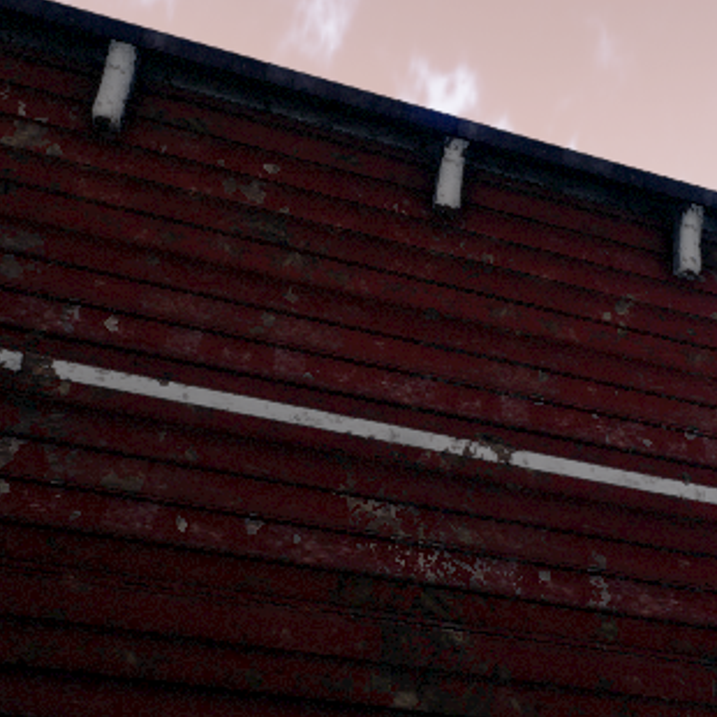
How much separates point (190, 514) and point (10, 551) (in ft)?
2.81

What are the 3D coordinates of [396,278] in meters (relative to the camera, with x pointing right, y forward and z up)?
(0.25, 4.66, 0.49)

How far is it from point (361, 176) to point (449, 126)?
0.66 m

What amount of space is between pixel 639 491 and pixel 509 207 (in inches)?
81.0

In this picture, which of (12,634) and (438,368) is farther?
(438,368)

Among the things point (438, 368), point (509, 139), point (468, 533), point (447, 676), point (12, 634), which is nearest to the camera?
point (12, 634)

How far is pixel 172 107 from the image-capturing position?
476cm

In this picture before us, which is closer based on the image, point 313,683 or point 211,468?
point 313,683

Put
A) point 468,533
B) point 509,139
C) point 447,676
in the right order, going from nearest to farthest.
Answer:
point 447,676
point 468,533
point 509,139

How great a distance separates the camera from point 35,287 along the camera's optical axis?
4.15 m

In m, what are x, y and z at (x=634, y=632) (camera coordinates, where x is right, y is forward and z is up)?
(1.61, 4.13, -1.59)

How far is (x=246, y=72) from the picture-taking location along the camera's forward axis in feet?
15.4

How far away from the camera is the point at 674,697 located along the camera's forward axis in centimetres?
401

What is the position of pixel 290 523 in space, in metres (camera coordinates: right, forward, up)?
(-0.36, 3.96, -0.89)

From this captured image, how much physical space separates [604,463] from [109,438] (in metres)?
2.88

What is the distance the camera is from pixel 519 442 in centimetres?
440

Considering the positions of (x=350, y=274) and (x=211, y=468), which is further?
(x=350, y=274)

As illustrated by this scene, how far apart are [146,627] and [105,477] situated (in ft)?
2.59

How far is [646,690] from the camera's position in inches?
157

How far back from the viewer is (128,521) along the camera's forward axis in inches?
149

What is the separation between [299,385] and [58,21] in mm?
2557

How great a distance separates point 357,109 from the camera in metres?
4.84

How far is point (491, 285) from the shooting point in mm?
4772
